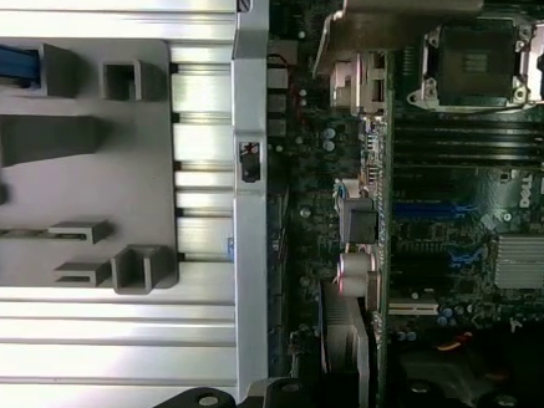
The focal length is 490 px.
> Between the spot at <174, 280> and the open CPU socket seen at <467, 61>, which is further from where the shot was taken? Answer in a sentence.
Comparing the spot at <174, 280> and the open CPU socket seen at <467, 61>, the more distant object is the spot at <174, 280>.
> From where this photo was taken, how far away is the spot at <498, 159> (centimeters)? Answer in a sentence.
The spot at <498, 159> sits 37.6 cm from the camera.
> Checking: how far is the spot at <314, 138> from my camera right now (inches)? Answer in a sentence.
The spot at <314, 138> is at a depth of 15.2 in.
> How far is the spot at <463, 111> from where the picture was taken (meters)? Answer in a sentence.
The estimated depth of the spot at <463, 111> from the camera is 0.372 m.
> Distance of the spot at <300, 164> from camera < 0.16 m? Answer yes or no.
No
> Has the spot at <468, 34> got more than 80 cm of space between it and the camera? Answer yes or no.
No
